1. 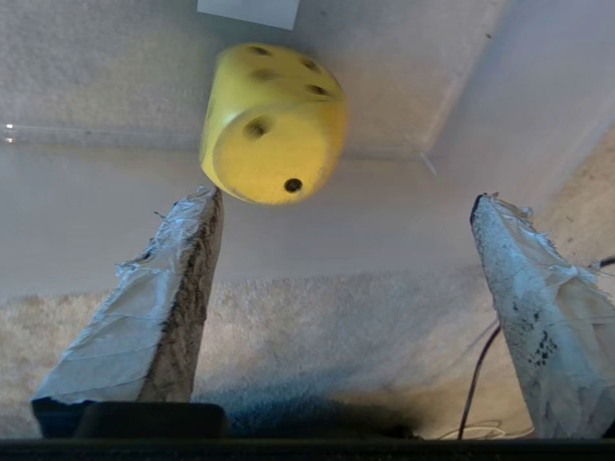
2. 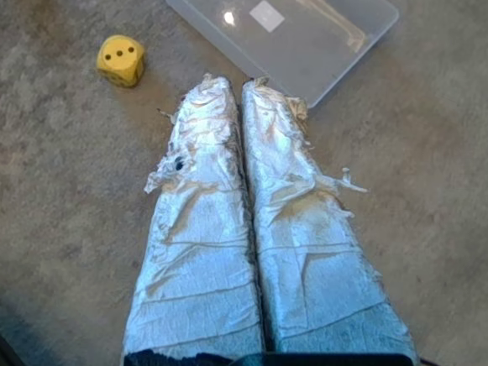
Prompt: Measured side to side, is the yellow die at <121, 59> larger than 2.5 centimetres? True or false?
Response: True.

